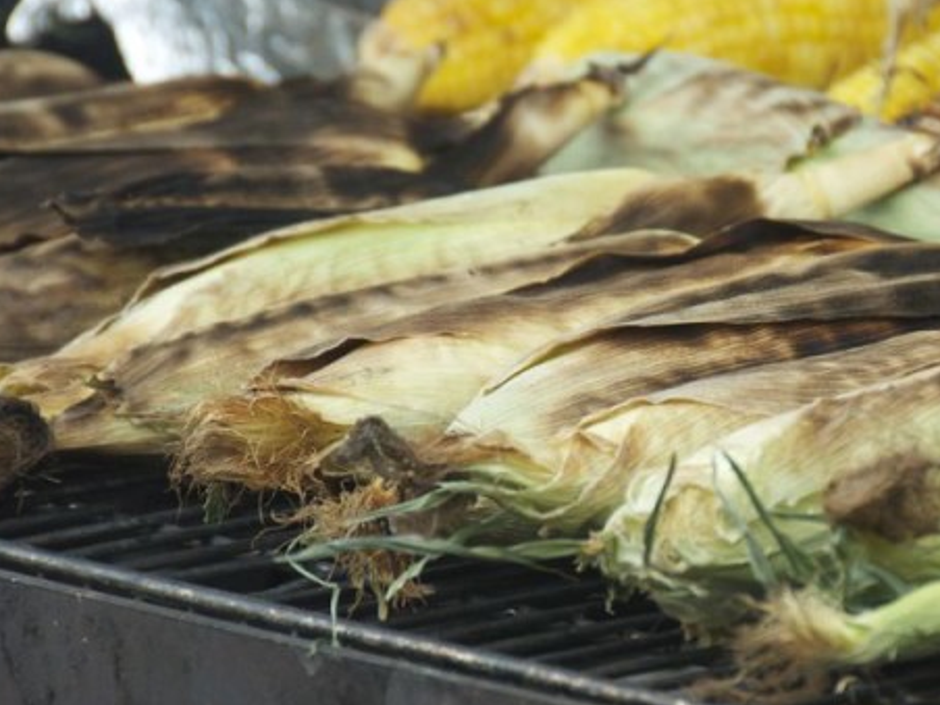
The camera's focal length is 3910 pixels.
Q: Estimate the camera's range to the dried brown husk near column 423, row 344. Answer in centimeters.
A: ~113.9 centimetres.
